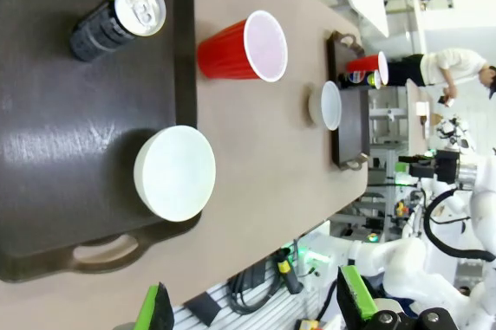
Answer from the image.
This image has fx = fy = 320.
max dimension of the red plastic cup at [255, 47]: 12.5 cm
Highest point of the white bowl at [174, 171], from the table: 5.7 cm
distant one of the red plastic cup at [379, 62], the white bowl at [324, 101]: The red plastic cup
